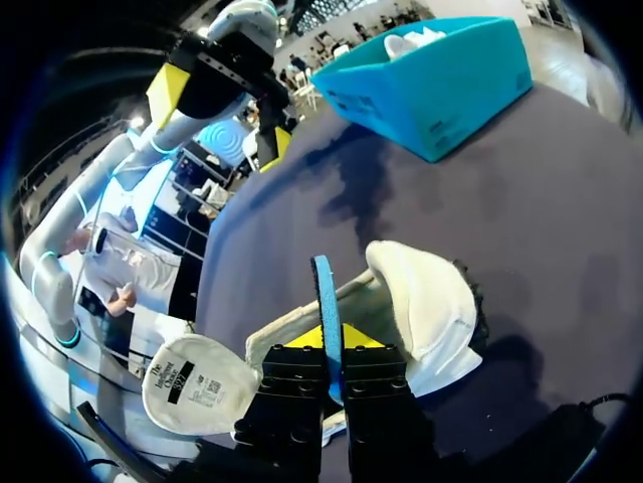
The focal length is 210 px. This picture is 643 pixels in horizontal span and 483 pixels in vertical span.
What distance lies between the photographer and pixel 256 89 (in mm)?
152

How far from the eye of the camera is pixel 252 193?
59.8cm

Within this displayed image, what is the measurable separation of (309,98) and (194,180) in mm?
3027

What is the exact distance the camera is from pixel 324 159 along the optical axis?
408 mm

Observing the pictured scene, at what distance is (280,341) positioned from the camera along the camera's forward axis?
12.0 cm

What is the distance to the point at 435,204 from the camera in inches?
8.13

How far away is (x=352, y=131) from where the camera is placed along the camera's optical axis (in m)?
0.401

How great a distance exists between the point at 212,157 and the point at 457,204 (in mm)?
5216

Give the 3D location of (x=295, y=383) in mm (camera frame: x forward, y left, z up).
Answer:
(67, 15, -51)

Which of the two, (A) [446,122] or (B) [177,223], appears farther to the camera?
(B) [177,223]

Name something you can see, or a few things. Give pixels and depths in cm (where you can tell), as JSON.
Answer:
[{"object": "shoe", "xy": [428, 302]}, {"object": "blue-edged insole", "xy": [324, 291], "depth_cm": 9.6}]

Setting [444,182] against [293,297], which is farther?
[293,297]

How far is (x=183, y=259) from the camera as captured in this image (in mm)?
1032

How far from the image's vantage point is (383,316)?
5.36 inches

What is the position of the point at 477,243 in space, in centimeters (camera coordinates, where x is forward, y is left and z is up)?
(16.0, -12.8, 0.4)

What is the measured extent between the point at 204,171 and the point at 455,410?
5268mm

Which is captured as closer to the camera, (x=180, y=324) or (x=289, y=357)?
(x=289, y=357)

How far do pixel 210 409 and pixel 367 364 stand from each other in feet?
0.401
